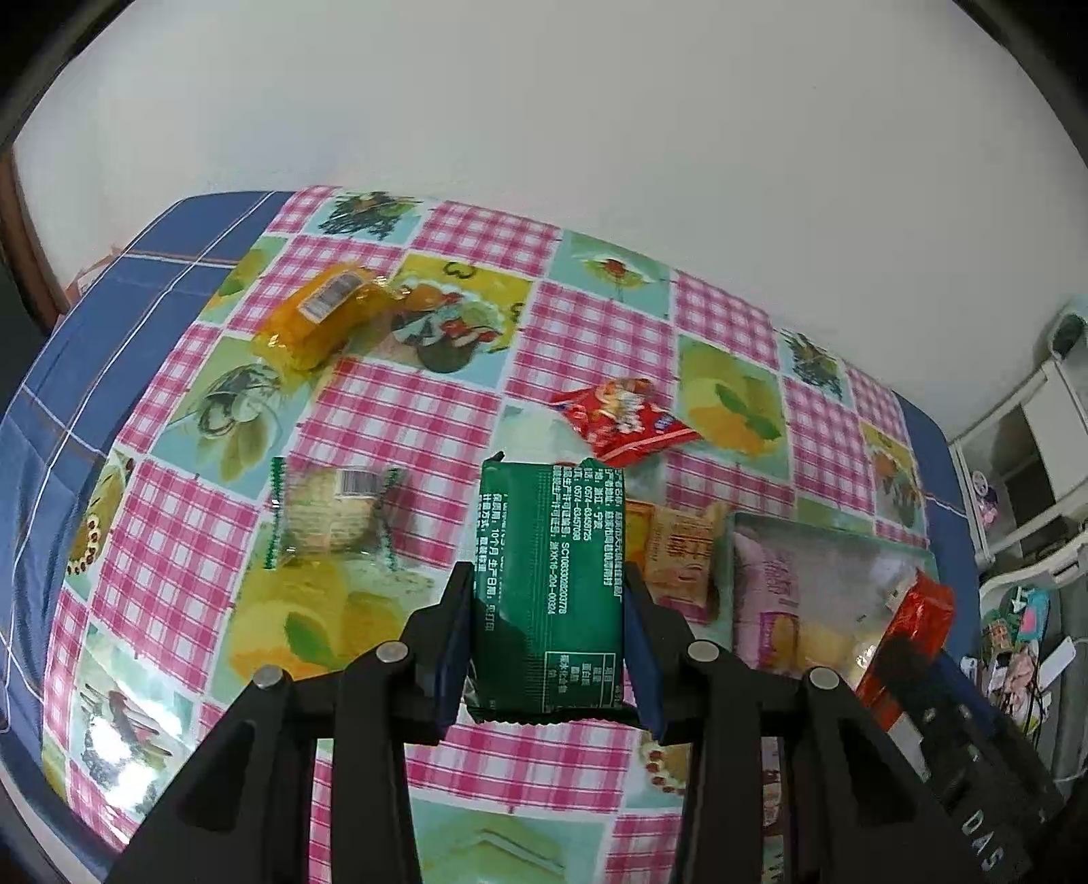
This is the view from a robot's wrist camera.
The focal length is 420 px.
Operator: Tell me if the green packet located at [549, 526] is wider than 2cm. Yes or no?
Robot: Yes.
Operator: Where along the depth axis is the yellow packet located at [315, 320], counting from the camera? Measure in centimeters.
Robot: About 22.8cm.
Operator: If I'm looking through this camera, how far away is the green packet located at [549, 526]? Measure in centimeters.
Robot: About 10.7cm.
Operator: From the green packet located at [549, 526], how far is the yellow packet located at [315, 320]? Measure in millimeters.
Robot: About 219mm.
